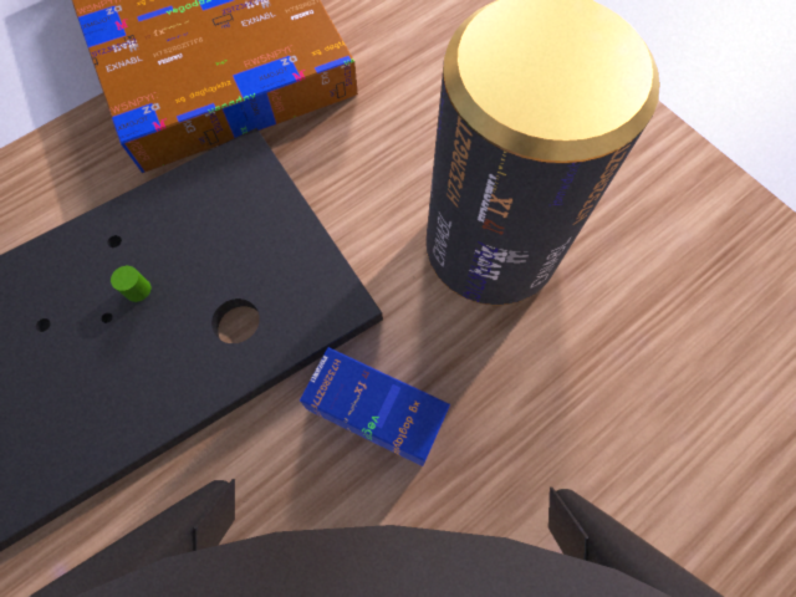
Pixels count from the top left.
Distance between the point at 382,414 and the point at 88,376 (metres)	0.131 m
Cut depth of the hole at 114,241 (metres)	0.006 m
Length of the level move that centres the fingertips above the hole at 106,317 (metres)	0.156 m
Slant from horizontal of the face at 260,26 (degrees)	0 deg
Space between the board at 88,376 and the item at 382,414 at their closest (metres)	0.004 m
